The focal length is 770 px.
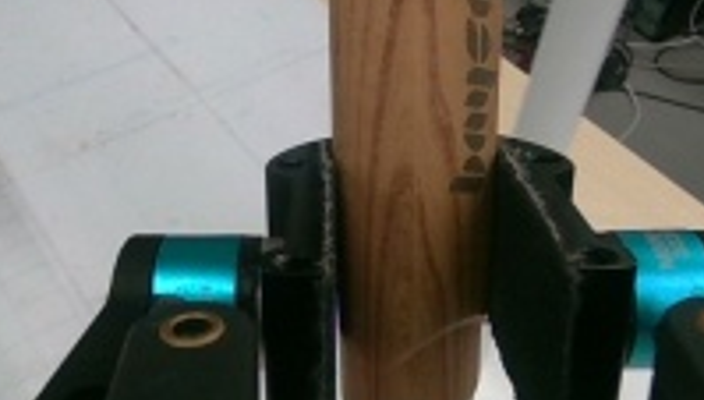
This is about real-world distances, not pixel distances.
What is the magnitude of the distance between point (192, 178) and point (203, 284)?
14.82 inches

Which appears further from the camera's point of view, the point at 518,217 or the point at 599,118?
the point at 599,118

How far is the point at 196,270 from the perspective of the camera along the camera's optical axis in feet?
0.262

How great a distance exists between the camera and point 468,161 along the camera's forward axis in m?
0.095

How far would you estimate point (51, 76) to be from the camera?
1.644ft

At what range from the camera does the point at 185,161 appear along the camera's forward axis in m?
0.455

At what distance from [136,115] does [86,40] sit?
0.090 m

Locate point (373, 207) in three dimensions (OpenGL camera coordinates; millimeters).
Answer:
(3, -1, -96)

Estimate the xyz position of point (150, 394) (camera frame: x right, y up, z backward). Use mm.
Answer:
(-15, -15, -59)

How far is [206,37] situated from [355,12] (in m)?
0.469

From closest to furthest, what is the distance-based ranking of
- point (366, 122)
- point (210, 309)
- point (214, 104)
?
point (210, 309), point (366, 122), point (214, 104)

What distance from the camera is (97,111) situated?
0.479 m

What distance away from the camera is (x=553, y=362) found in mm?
80

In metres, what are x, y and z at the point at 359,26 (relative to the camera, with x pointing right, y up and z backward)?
(0.001, 0.021, -0.091)

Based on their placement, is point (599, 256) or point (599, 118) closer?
point (599, 256)

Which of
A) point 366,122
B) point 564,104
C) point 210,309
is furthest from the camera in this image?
point 564,104

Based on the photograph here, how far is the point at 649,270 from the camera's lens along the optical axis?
8.0 centimetres

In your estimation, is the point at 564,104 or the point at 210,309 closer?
the point at 210,309

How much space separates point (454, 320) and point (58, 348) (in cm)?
31.0

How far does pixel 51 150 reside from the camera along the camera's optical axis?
0.455m

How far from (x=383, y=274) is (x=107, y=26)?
0.495 meters

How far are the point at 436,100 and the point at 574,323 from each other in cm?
3.1

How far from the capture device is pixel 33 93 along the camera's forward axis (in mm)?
488
